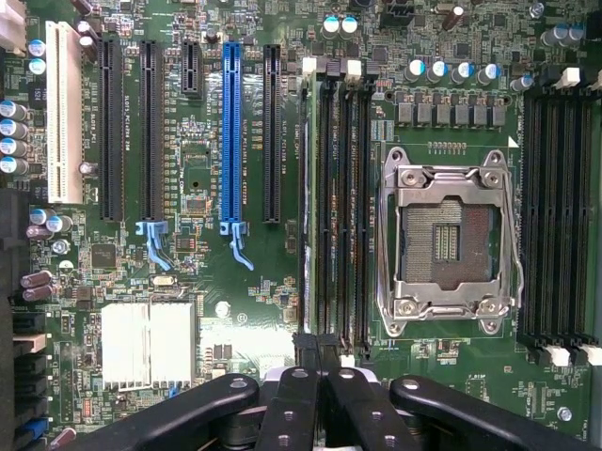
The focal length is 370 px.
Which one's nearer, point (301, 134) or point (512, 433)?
point (512, 433)
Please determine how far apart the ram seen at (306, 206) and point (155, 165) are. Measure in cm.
8.0
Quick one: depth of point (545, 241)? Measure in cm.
20.4
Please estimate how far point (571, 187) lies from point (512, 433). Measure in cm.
17.9
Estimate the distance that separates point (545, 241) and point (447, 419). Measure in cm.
15.9
